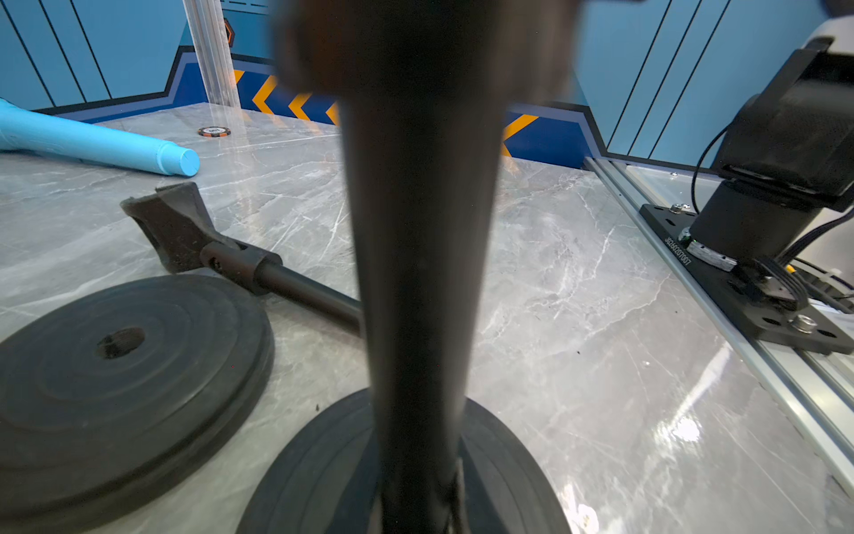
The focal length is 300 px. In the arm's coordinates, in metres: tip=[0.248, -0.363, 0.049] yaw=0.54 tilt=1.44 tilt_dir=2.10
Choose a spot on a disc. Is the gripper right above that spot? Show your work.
Disc: pixel (134, 375)
Spot straight below the gripper: (408, 488)
Offset right in the picture ≈ -0.112 m
Offset up in the picture ≈ 0.025 m
Picture right, in the arm's axes = (cos(yaw), sin(yaw)) = (cos(0.54), sin(0.54)) = (0.858, 0.514)
Picture up, in the arm's axes = (-sin(yaw), cos(yaw)) = (-0.514, 0.858)
Move = offset right * picture right + offset up * picture up = -0.112 * (0.858, 0.514) + 0.025 * (-0.514, 0.858) = (-0.109, -0.036) m
Target = tip + move = (0.248, -0.363) + (-0.109, -0.036) = (0.139, -0.399) m
Length of the move = sqrt((-0.109)^2 + (-0.036)^2) = 0.115 m
Lined up (within 0.02 m)? 0.115 >= 0.02, so no
